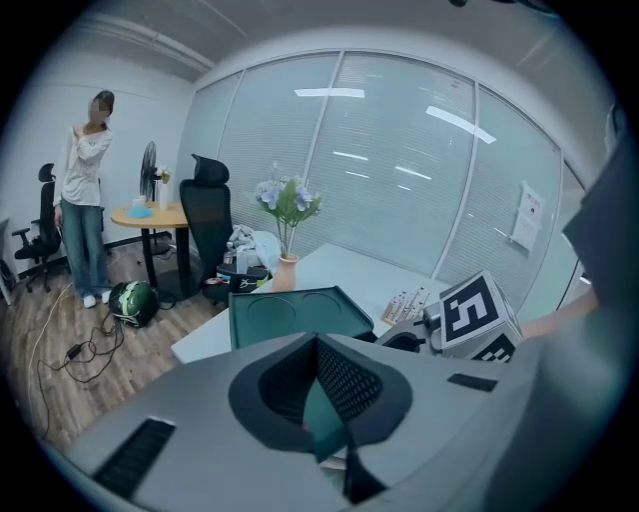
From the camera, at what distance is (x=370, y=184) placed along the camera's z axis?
0.945 meters

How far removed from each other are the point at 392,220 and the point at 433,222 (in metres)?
0.287

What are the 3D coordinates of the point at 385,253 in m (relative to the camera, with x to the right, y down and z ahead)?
(0.477, -0.012, 1.024)

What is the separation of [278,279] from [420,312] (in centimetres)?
39.6

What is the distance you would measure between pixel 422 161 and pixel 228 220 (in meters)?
1.417

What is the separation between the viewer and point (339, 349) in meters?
0.074

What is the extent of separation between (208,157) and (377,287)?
7.043 ft

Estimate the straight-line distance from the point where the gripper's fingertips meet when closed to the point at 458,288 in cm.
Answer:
14.0

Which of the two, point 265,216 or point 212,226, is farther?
point 265,216

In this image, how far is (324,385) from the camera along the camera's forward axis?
7.9 centimetres

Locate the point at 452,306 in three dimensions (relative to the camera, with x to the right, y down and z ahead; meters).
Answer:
(0.132, 0.051, 0.116)

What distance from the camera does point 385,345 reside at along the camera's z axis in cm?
18.8

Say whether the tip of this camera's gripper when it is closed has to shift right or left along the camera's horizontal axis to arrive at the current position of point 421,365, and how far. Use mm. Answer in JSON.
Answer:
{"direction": "right", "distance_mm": 38}

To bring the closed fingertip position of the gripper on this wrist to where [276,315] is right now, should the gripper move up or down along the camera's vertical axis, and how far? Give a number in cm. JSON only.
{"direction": "down", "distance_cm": 5.1}

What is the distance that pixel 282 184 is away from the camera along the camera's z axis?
0.272 m

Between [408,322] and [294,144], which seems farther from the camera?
[294,144]

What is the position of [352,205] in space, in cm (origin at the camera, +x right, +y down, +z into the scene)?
(23.9, -35.1, 102.1)

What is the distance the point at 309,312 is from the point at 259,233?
1.005 metres

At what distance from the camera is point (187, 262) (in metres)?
1.091

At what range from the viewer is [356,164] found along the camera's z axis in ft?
3.079

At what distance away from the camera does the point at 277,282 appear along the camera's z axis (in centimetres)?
33.7

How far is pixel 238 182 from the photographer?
1.289m

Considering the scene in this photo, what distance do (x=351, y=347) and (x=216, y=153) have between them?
206.2 centimetres

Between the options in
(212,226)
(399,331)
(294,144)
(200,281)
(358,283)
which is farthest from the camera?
(294,144)

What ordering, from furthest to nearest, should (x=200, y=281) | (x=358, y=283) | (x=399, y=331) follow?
(x=200, y=281) > (x=358, y=283) > (x=399, y=331)

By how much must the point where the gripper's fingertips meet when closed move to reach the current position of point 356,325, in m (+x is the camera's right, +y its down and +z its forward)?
(0.065, 0.083, 0.163)

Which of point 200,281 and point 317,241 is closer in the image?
point 200,281
